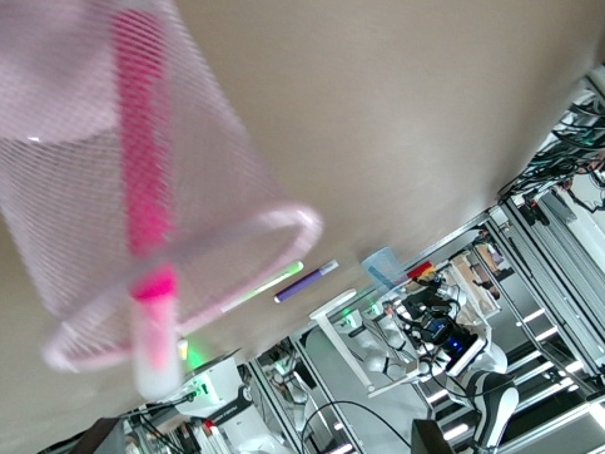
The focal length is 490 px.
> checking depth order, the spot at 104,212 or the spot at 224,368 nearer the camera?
spot at 104,212
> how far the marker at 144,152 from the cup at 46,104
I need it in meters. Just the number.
0.037
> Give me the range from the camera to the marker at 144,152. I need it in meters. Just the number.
0.138
